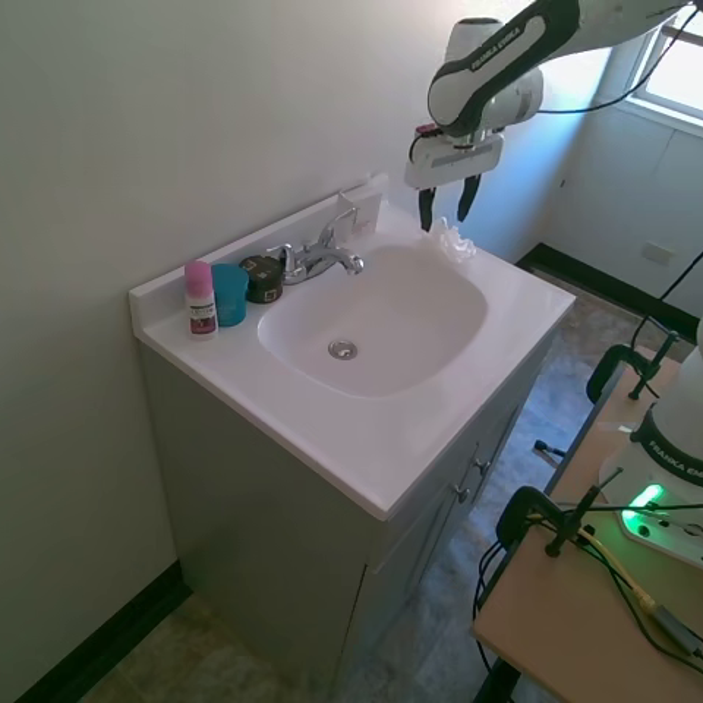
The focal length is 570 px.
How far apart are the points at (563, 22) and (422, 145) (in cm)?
32.5
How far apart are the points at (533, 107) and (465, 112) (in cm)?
13.2
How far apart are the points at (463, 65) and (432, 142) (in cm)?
19.4
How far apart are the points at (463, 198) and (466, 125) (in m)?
0.290
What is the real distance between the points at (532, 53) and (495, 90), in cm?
6.8
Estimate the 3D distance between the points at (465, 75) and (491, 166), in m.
0.304
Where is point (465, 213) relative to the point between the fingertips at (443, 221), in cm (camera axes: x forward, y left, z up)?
0.2, -4.2, 1.7
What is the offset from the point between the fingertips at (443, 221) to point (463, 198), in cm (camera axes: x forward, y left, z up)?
-1.1, -3.7, 4.2
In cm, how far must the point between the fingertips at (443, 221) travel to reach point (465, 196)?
6.0
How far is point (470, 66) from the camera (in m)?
0.750
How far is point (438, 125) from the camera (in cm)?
82.2
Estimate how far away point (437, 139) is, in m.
0.953
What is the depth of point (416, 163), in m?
0.946
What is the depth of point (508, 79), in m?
0.721
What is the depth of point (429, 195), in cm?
101.2
